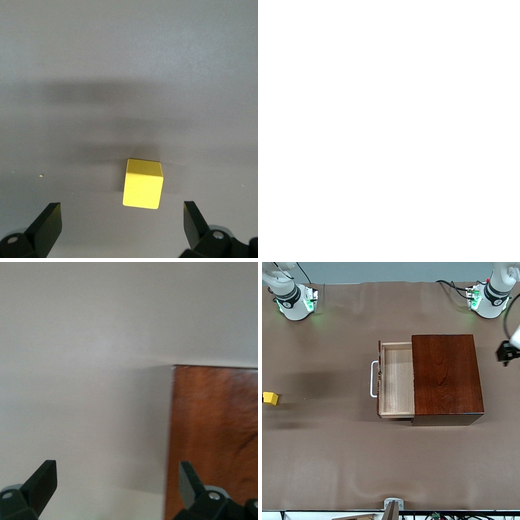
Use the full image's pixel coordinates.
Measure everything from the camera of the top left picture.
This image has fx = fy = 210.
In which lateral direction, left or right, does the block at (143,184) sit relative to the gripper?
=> Right.
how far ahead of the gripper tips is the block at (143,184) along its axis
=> Approximately 10.5cm.
